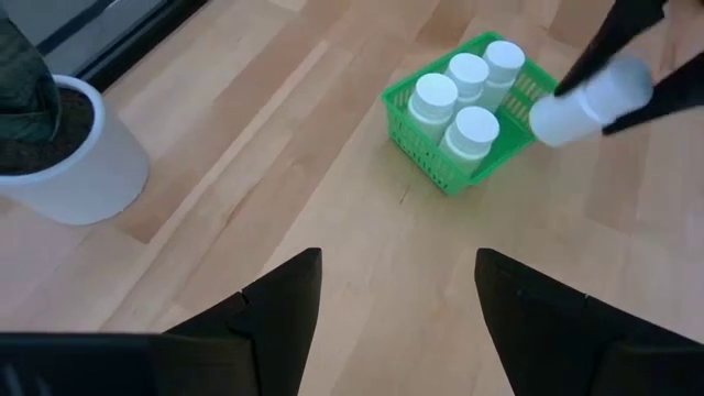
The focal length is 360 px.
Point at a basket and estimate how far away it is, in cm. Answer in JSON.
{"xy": [534, 86], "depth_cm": 35.0}
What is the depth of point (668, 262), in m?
0.326
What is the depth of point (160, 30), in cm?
39.1
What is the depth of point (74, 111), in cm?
26.4
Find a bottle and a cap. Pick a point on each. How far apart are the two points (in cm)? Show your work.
Bottle: at (433, 98), depth ≈ 29.3 cm
Cap: at (468, 69), depth ≈ 31.1 cm
Gap across the image ≈ 4.5 cm
Depth gap = 31.1 - 29.3 = 1.8 cm
Straight-line distance = √(gap across the image² + depth gap²) = √(4.5² + 1.8²) = 4.8 cm
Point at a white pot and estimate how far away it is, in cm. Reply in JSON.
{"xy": [84, 190], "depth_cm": 26.4}
